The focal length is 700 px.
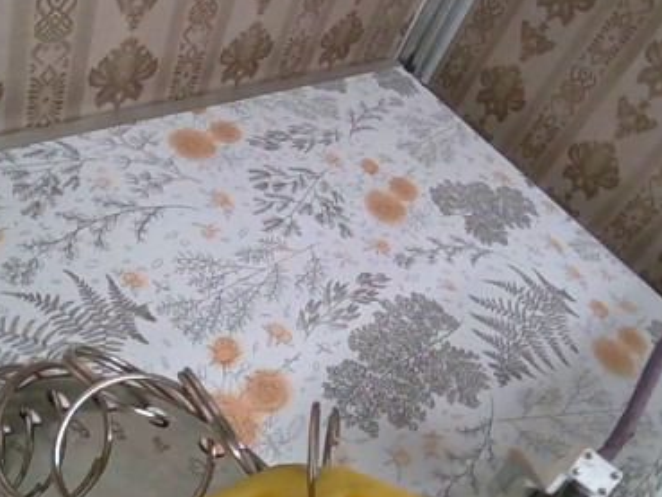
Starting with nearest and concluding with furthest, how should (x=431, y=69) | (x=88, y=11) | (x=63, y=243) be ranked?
1. (x=63, y=243)
2. (x=88, y=11)
3. (x=431, y=69)

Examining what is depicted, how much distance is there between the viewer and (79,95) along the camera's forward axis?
581 millimetres

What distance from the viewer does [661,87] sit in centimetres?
72.8

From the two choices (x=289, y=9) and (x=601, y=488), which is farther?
(x=289, y=9)

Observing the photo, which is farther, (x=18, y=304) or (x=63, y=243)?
(x=63, y=243)

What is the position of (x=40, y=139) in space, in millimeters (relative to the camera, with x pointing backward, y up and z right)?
(-549, 88, -233)

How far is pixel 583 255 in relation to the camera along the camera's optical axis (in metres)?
0.711

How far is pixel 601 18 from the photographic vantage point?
748mm

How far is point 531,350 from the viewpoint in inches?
23.07

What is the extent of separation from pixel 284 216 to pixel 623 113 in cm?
41.2

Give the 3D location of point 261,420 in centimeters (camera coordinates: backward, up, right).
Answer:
(-44.4, -11.0, -4.5)

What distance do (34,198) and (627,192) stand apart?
61.4 centimetres

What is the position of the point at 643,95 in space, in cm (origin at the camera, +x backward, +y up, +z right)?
(-74.3, 16.0, 32.6)

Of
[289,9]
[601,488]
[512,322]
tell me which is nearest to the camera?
[601,488]

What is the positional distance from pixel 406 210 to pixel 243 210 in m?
0.164

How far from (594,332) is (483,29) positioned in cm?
40.1

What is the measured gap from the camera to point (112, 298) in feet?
1.517

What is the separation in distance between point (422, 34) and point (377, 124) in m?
0.205

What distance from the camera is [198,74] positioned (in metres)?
0.666

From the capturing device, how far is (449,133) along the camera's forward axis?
30.69 inches

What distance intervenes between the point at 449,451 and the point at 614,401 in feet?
0.593

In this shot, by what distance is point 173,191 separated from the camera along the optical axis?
1.816 feet

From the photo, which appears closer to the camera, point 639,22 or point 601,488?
point 601,488
